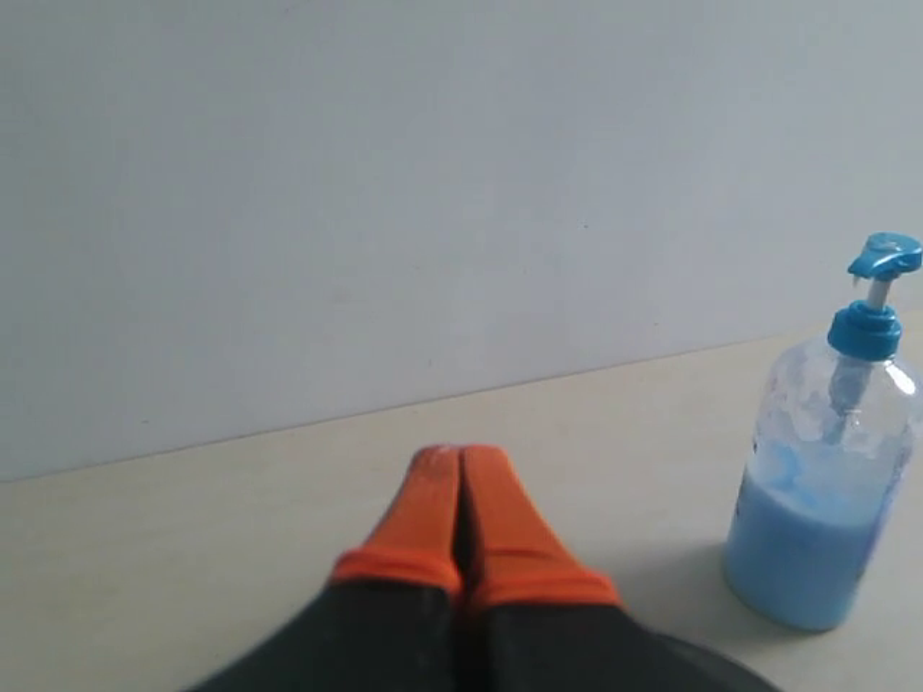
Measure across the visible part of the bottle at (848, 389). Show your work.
Real span ~ 25.3 cm
Endpoints: (767, 614), (904, 236)
Span in pixels = sqrt((904 - 767)**2 + (614 - 236)**2) = 402 px
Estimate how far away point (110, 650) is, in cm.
44.7
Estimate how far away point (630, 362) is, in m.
0.752
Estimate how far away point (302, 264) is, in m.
0.581
